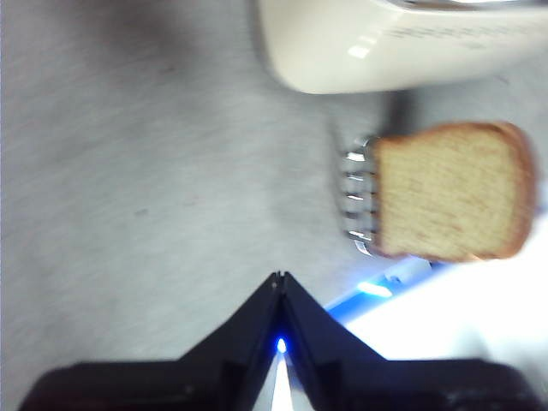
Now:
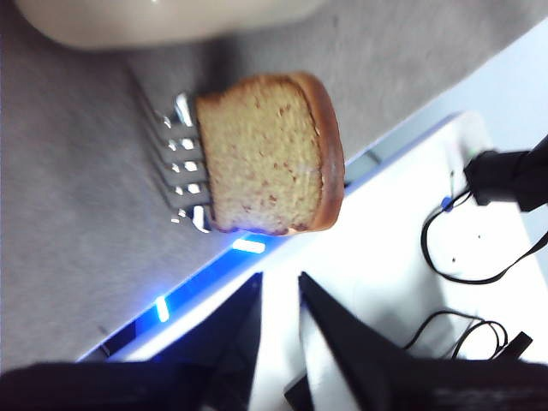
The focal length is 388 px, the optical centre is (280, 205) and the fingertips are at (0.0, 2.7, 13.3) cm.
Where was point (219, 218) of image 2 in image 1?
[384, 244]
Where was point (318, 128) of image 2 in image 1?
[529, 171]
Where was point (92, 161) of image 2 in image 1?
[293, 184]
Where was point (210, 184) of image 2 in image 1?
[378, 213]
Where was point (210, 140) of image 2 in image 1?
[390, 176]
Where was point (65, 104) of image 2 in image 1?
[280, 135]
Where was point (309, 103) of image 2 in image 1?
[520, 149]
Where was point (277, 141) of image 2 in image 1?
[474, 181]
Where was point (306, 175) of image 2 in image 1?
[505, 212]
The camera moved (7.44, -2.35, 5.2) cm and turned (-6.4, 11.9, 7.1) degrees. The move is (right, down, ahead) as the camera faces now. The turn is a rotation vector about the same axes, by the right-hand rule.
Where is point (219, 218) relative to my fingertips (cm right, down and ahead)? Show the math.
Match in image 1: (384, 244)
Lens distortion: small
Corrected for the turn = (384, 244) rotated by (6.4, -11.9, -7.1) degrees = (302, 192)
Shift in x = 302 - 219 = 83 px
Pixels from centre = 302 - 280 = 22 px
Depth = (focal length · move right - pixels from centre · move ahead) / shift = (388 · 7.44 - 22 · 5.2) / 83 = (2886.72 - 114.4) / 83 = 2772.32 / 83 = 33.4 cm
Right of the camera = (x - centre x) · depth / focal length = (219 - 280) · 33.4 / 388 = -5.3 cm
Down from the camera = (y - centre y) · depth / focal length = (218 - 205) · 33.4 / 388 = 1.1 cm
Offset = (right, down, depth) - fingertips = (-5.3, 1.1, 33.4) - (0.0, 2.7, 13.3) = (-5.3, -1.6, 20.1) cm
Is that point where the fingertips would close? no
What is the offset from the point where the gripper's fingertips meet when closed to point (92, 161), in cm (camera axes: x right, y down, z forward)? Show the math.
Match in image 1: (293, 184)
Lens distortion: small
Corrected for the turn = (293, 184) rotated by (6.4, -11.9, -7.1) degrees = (206, 143)
Shift in x = 206 - 92 = 114 px
Pixels from centre = 206 - 280 = -74 px
Depth = (focal length · move right - pixels from centre · move ahead) / shift = (388 · 7.44 - (-74) · 5.2) / 114 = (2886.72 - (-384.8)) / 114 = 3271.52 / 114 = 28.7 cm
Right of the camera = (x - centre x) · depth / focal length = (92 - 280) · 28.7 / 388 = -13.9 cm
Down from the camera = (y - centre y) · depth / focal length = (161 - 205) · 28.7 / 388 = -3.3 cm
Offset = (right, down, depth) - fingertips = (-13.9, -3.3, 28.7) - (0.0, 2.7, 13.3) = (-13.9, -6.0, 15.4) cm
Is that point where the fingertips would close? no
